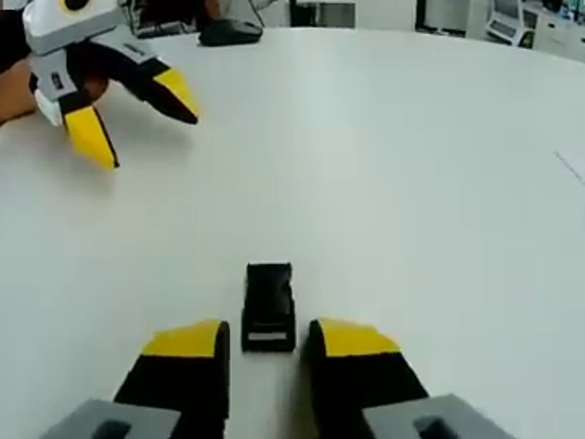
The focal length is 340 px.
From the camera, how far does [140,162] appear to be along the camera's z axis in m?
0.224

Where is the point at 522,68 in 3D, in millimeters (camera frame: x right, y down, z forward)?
(382, -230, 432)

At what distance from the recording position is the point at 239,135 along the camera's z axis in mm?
251

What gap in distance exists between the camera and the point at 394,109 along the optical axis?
0.937 feet

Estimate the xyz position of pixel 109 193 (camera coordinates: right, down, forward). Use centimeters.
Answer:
(-11.7, -1.4, 19.9)

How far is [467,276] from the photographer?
0.496 feet

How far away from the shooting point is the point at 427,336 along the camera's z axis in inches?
5.10

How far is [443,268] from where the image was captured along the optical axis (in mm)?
156

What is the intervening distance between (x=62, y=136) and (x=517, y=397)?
37.0 centimetres

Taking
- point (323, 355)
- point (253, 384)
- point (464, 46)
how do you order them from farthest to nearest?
1. point (464, 46)
2. point (253, 384)
3. point (323, 355)

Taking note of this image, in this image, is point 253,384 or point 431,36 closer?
point 253,384

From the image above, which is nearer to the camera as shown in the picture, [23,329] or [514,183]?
[23,329]

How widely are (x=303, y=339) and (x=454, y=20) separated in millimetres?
4234

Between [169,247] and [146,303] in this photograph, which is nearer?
[146,303]

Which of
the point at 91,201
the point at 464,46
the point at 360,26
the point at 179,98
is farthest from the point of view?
the point at 360,26

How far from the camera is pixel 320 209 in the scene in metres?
0.189

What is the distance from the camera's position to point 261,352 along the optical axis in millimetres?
127

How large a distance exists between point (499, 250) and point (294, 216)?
115 millimetres

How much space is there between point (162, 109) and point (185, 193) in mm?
75

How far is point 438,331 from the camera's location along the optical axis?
131mm

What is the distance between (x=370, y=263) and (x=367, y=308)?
26 mm

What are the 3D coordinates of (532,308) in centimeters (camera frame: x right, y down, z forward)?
(11.5, 4.6, 13.3)

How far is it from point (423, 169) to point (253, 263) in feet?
0.429
